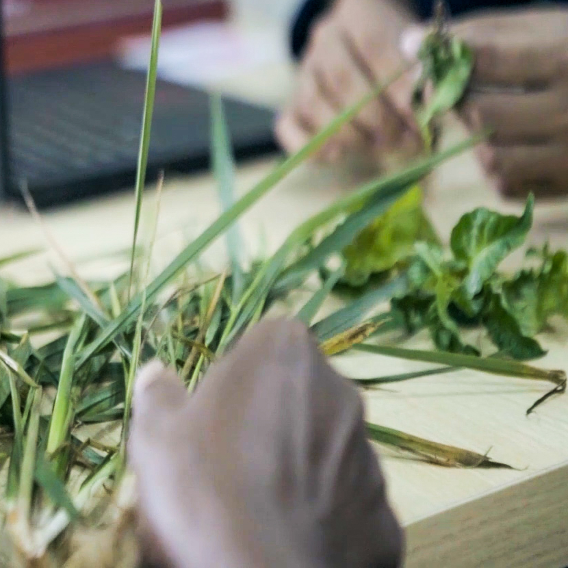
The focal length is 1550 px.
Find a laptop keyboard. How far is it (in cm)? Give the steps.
Pixel: (108, 123)
Opposite edges: (9, 129), (272, 115)
Size in pixels = √((272 - 9)² + (129 - 115)²) = 263 px
True size ≈ 20.6 cm
Distance = focal length · true size / size in pixels = 1550 · 20.6 / 263 = 121.4 cm
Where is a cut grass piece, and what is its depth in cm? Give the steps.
Pixel: (480, 365)
Opposite edges: (355, 345), (566, 382)
Size in pixels = √((566 - 355)² + (382 - 345)²) = 214 px
True size ≈ 10.6 cm
Distance = focal length · true size / size in pixels = 1550 · 10.6 / 214 = 76.8 cm
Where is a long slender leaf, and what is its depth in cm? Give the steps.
Pixel: (250, 201)
Opposite edges: (78, 355), (478, 139)
Size in pixels = √((478 - 78)² + (355 - 139)²) = 455 px
True size ≈ 22.7 cm
Distance = focal length · true size / size in pixels = 1550 · 22.7 / 455 = 77.3 cm
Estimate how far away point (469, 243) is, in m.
0.835
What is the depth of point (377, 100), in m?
1.113
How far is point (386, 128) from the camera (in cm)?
111.5
